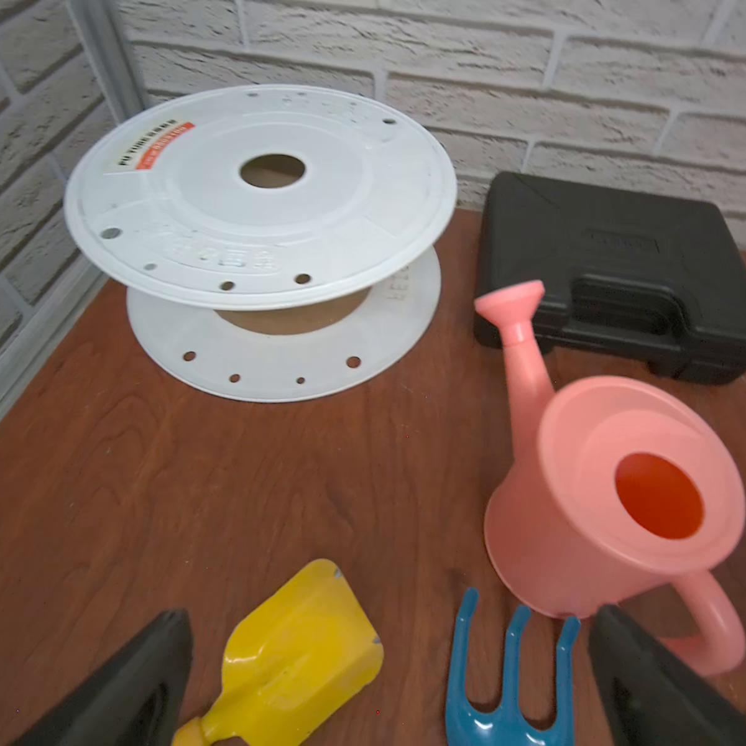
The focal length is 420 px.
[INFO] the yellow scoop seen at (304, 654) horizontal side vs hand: left
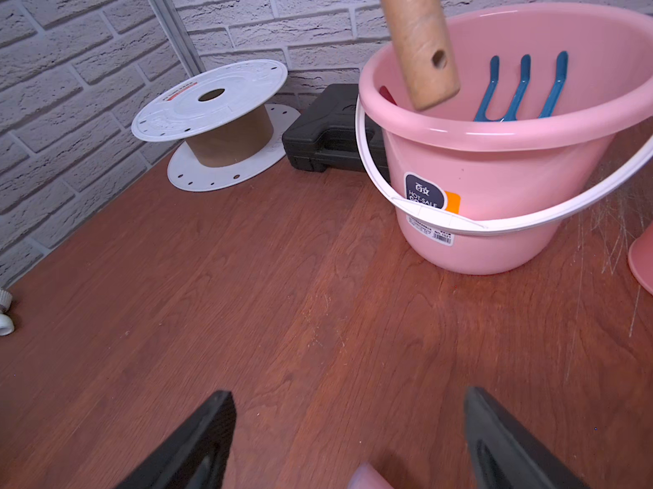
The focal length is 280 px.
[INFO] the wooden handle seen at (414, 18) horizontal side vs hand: right
